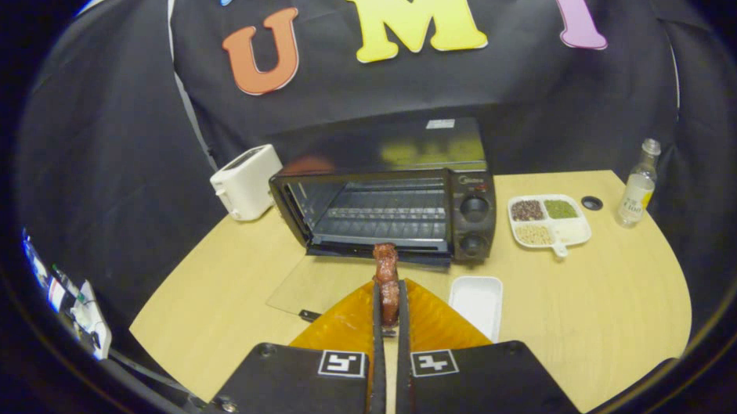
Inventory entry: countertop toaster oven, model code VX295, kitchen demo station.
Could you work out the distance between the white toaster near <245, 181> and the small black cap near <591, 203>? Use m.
0.844 m

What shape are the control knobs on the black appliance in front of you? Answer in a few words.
Round

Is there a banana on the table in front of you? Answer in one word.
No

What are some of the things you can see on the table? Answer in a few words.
Toaster, toaster oven, trays, bottle

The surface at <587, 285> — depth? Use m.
0.255 m

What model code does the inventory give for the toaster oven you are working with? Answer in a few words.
VX295

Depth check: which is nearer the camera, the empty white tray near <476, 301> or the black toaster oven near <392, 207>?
the empty white tray

